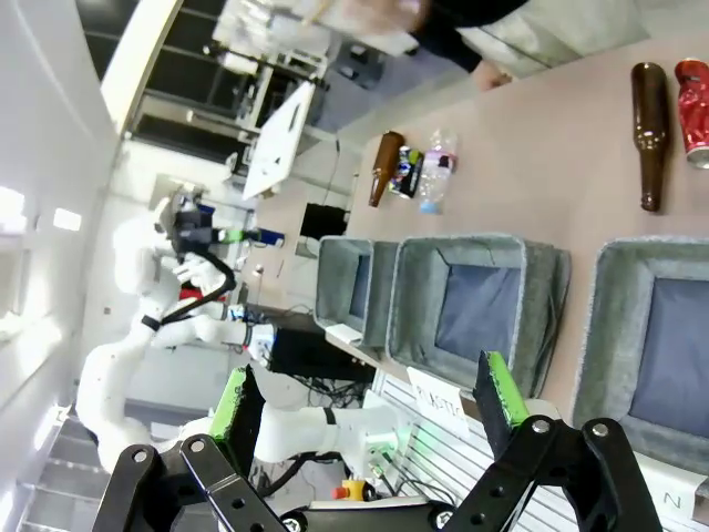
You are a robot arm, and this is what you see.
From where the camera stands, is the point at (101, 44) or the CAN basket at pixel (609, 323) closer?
the CAN basket at pixel (609, 323)

